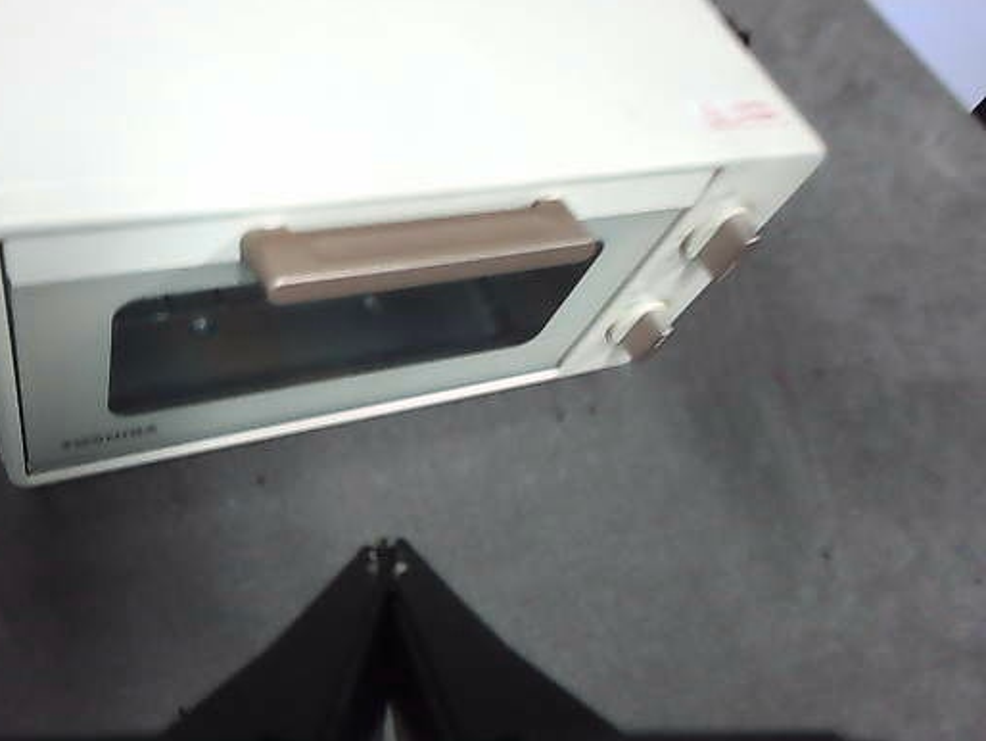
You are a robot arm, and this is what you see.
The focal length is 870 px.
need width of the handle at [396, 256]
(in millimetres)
24 millimetres wide.

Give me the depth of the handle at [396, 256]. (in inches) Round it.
Around 12 inches.

